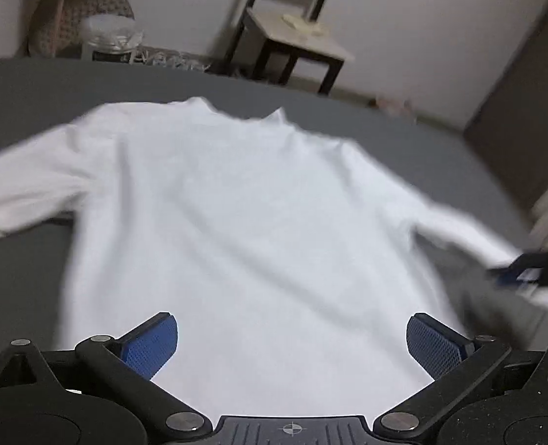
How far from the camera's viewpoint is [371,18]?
1.680m

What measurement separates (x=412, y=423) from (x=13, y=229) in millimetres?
394

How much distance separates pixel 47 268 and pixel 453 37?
2.349 m

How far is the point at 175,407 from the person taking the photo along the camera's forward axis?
6.6cm

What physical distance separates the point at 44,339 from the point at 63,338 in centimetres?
1.9

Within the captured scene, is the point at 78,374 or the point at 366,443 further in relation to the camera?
the point at 78,374

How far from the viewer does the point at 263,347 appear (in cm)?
34.8

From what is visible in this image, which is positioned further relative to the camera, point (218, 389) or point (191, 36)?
point (191, 36)

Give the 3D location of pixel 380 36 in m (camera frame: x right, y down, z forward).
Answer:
(0.580, -1.038, 1.770)

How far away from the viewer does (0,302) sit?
26.2 centimetres

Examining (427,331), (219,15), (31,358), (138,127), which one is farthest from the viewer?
(219,15)

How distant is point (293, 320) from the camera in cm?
38.0

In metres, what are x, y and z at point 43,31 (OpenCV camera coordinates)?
(-1.030, -0.849, 1.211)

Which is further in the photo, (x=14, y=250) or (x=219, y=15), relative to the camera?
(x=219, y=15)

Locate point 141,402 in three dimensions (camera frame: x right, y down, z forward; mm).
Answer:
(-29, 38, 67)

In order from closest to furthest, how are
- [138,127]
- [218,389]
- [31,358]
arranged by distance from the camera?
[31,358] → [218,389] → [138,127]

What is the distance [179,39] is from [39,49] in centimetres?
68.5

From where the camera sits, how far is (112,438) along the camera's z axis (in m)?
0.053

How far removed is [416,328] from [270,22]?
1.603 meters

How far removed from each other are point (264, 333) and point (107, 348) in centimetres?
28.0

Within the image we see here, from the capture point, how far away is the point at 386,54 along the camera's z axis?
6.116 ft

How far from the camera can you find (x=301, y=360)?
35.1cm

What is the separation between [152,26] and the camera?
1471 mm
